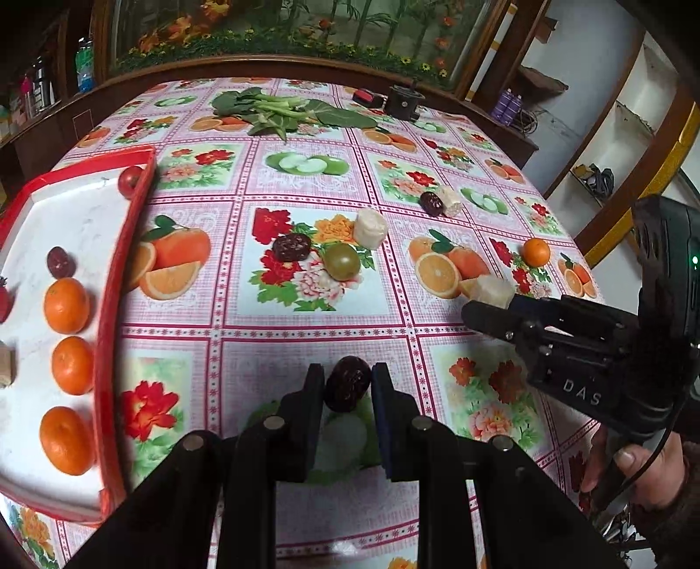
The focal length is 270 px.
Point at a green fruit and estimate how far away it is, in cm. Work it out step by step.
Pixel: (341, 259)
Opposite edges: (330, 245), (352, 277)
Span in the image = sqrt((352 - 330)^2 + (277 - 245)^2) = 39 px
Physical span ≈ 2.5 cm
Depth = focal length * physical span / span in the image = 270 * 2.5 / 39 = 17.3 cm
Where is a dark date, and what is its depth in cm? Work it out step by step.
Pixel: (348, 382)
Opposite edges: (331, 410), (362, 359)
Span in the image = sqrt((362 - 331)^2 + (410 - 359)^2) = 60 px
Physical span ≈ 2.7 cm
Depth = focal length * physical span / span in the image = 270 * 2.7 / 60 = 12.2 cm
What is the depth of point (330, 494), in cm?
11.0
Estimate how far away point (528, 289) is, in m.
0.24
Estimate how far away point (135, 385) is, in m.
0.11
